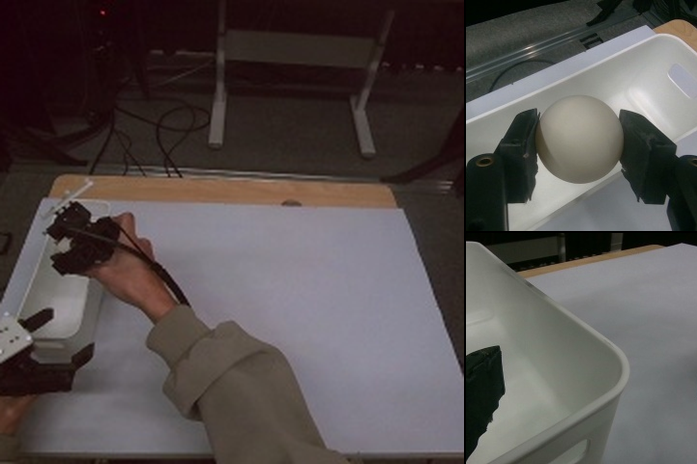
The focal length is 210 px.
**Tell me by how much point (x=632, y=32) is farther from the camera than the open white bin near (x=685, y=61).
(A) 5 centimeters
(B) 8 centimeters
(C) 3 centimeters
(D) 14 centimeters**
D

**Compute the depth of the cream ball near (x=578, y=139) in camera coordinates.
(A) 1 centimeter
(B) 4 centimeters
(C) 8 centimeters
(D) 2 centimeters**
C

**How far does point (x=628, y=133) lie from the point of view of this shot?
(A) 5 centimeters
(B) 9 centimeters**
B

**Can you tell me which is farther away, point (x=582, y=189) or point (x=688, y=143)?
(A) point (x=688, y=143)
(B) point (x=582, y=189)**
A

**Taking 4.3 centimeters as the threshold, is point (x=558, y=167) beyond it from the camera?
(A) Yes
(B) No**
A

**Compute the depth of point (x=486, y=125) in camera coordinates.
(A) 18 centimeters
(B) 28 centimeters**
A

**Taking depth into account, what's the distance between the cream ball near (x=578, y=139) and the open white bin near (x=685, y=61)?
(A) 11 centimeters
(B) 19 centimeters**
B

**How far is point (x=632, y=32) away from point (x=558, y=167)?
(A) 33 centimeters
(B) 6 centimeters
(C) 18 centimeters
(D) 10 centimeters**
A

